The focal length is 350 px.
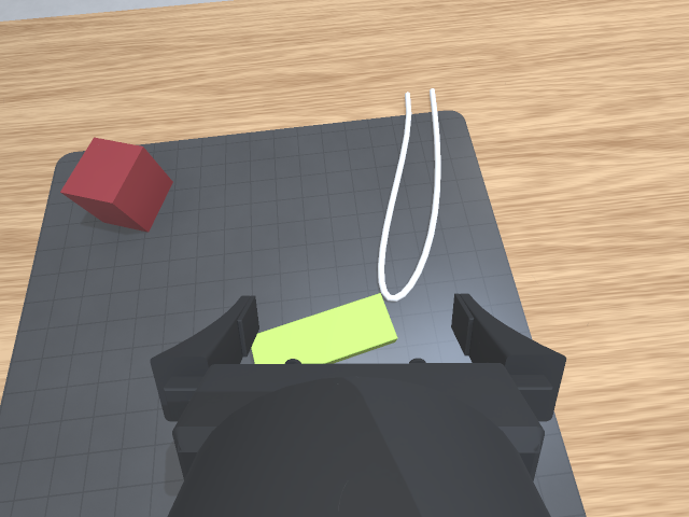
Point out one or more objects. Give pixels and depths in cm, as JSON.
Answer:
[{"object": "block", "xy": [328, 335], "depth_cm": 27.1}]

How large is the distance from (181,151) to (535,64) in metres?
0.40

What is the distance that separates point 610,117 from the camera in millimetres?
365

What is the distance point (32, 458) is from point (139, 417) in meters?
0.08

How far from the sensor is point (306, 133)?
1.215ft

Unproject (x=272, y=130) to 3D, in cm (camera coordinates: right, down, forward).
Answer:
(-7.5, -13.4, 37.3)

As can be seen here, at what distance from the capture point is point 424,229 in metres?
0.33

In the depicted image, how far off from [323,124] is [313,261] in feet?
0.51

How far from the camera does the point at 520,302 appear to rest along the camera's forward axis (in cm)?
29.7

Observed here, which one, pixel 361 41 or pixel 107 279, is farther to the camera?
pixel 361 41

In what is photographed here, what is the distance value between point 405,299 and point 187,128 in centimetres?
29.0

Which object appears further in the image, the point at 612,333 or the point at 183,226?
the point at 183,226

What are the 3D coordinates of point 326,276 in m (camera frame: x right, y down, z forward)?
(-0.016, 0.016, 0.311)

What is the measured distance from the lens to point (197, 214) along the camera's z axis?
0.34 metres

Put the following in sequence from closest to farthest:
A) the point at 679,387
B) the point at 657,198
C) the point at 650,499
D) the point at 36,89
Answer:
1. the point at 650,499
2. the point at 679,387
3. the point at 657,198
4. the point at 36,89

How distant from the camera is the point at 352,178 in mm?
348

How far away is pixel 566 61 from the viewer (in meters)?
0.40

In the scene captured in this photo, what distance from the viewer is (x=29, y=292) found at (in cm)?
31.5
